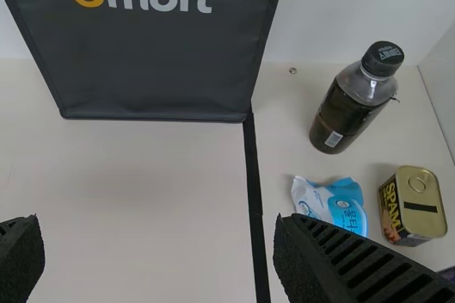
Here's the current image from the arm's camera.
Operator: If this photo were turned upside down, which would then appear lower in it: the dark bottle @ <350, 104> or the white-and-blue packet @ <330, 203>?
Robot: The dark bottle
Operator: When the white-and-blue packet @ <330, 203> is dragged toward the photo's centre, which side of it trails, right or left?
Robot: Right
Operator: If the image is covered over from the top downward, is the white-and-blue packet @ <330, 203> hidden before the dark bottle @ <350, 104>?
Robot: No
